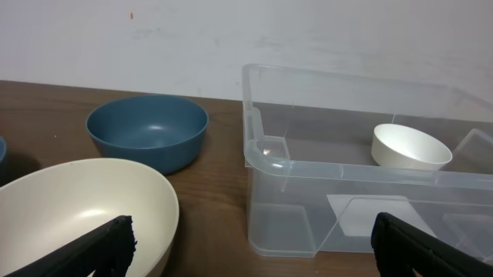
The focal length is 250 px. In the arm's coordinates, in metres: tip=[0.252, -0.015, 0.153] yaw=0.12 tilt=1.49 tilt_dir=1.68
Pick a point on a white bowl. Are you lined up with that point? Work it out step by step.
White bowl: at (410, 148)
Going straight down, the gripper lands: below the image
Error right in the image ≈ 0.290 m
Error up in the image ≈ 0.286 m
Image right, in the arm's axes = (cos(yaw), sin(yaw)) = (cos(0.12), sin(0.12)) = (0.993, 0.120)
Image up, in the arm's axes = (-sin(yaw), cos(yaw)) = (-0.120, 0.993)
Move = error right × image right + error up × image up = 0.290 × (0.993, 0.120) + 0.286 × (-0.120, 0.993) = (0.254, 0.319) m
Target = tip + move = (0.252, -0.015) + (0.254, 0.319) = (0.506, 0.304) m
Distance to move = √(0.254² + 0.319²) = 0.408 m
Lined up (within 0.02 m)? 0.408 ≥ 0.02, so no
